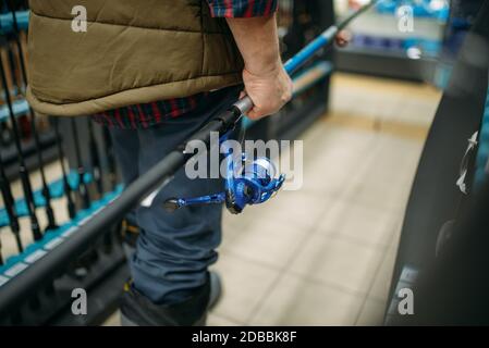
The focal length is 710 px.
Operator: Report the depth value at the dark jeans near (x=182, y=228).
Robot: About 175.7cm
